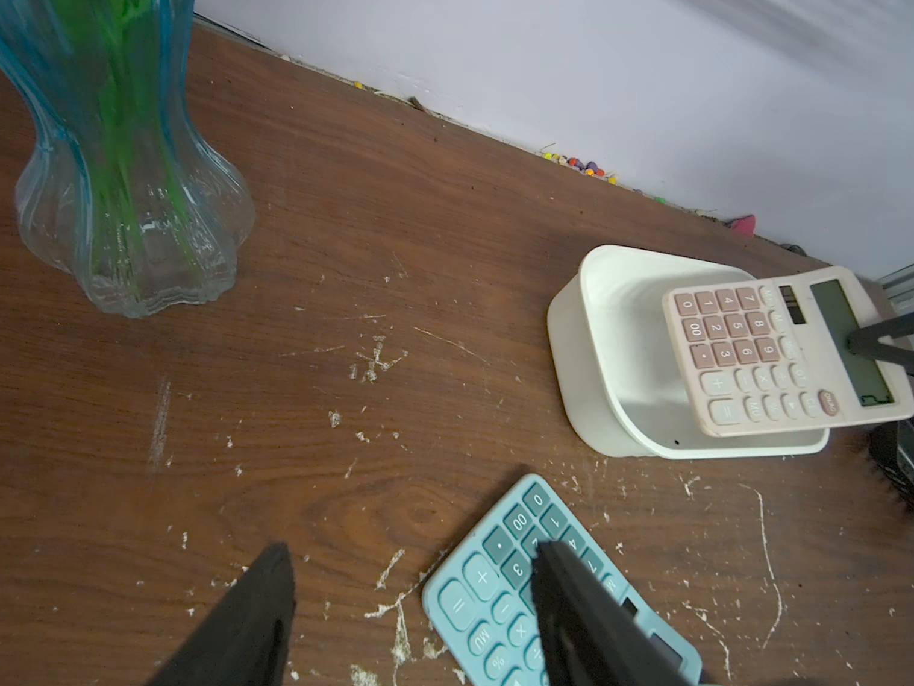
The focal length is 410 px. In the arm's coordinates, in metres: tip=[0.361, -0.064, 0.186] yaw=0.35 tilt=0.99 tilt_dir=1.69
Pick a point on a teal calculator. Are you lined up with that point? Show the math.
Teal calculator: at (479, 592)
Going straight down, the gripper lands at: (310, 561)
Error right in the image ≈ 0.099 m
Error up in the image ≈ -0.016 m
Image right, in the arm's axes = (cos(yaw), sin(yaw)) = (cos(0.35), sin(0.35)) = (0.939, 0.343)
Image up, in the arm's axes = (-sin(yaw), cos(yaw)) = (-0.343, 0.939)
Move = error right × image right + error up × image up = 0.099 × (0.939, 0.343) + (-0.016) × (-0.343, 0.939) = (0.098, 0.019) m
Goal = tip + move = (0.361, -0.064) + (0.098, 0.019) = (0.459, -0.045) m
Length of the move = √(0.098² + 0.019²) = 0.100 m
Lined up (within 0.02 m)? 0.100 ≥ 0.02, so no
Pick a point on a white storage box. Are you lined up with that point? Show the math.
White storage box: at (631, 363)
Going straight down, the gripper lands at: (310, 561)
Error right in the image ≈ 0.276 m
Error up in the image ≈ 0.153 m
Image right, in the arm's axes = (cos(yaw), sin(yaw)) = (cos(0.35), sin(0.35)) = (0.939, 0.343)
Image up, in the arm's axes = (-sin(yaw), cos(yaw)) = (-0.343, 0.939)
Move = error right × image right + error up × image up = 0.276 × (0.939, 0.343) + 0.153 × (-0.343, 0.939) = (0.207, 0.238) m
Goal = tip + move = (0.361, -0.064) + (0.207, 0.238) = (0.568, 0.174) m
Length of the move = √(0.207² + 0.238²) = 0.315 m
Lined up (within 0.02 m)? 0.315 ≥ 0.02, so no
